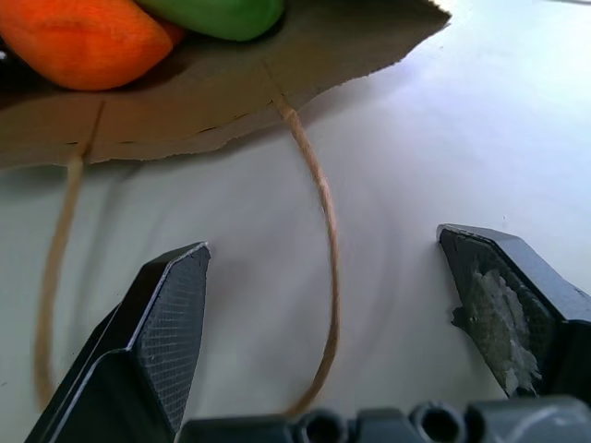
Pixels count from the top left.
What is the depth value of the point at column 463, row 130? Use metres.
about 0.13m
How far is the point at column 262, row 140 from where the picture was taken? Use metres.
about 0.13m
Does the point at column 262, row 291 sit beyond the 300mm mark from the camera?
nope
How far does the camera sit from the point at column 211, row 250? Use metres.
about 0.11m
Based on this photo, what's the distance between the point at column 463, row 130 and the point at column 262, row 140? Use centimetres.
about 7cm
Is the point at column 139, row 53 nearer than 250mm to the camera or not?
yep
